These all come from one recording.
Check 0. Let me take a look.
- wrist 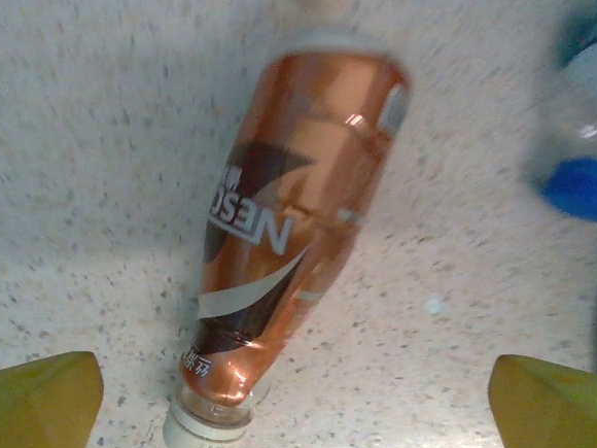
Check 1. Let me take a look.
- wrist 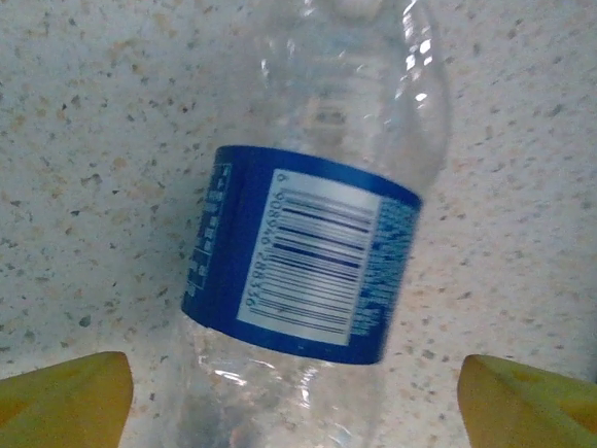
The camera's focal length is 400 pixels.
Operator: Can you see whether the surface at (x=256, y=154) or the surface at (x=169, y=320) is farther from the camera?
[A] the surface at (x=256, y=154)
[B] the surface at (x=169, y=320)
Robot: [B] the surface at (x=169, y=320)
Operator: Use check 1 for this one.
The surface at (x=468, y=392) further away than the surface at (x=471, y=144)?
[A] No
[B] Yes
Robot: [A] No
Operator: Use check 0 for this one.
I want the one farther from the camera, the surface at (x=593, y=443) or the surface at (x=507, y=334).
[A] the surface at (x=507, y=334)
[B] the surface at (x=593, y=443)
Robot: [A] the surface at (x=507, y=334)
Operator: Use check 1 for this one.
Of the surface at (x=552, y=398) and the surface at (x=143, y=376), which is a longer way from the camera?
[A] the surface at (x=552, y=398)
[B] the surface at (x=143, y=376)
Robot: [B] the surface at (x=143, y=376)
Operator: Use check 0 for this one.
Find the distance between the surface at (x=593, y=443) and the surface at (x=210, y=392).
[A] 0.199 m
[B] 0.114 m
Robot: [B] 0.114 m
